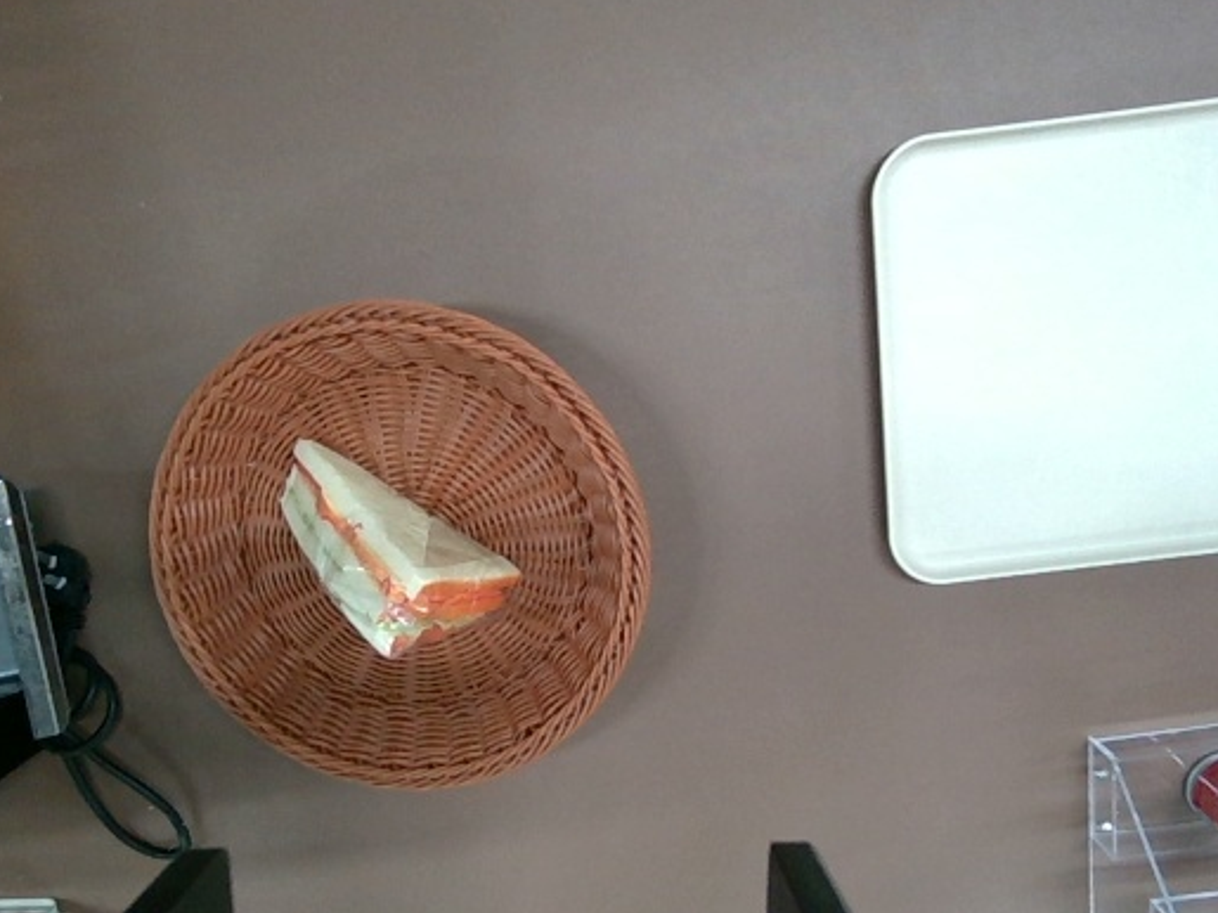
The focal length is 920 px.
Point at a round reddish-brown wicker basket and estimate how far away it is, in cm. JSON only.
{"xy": [422, 393], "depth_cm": 54.6}
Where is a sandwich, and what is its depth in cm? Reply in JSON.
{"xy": [403, 573], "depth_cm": 46.4}
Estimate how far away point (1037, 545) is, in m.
0.58
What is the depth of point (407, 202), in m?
0.53
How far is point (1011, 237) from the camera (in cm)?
53.3
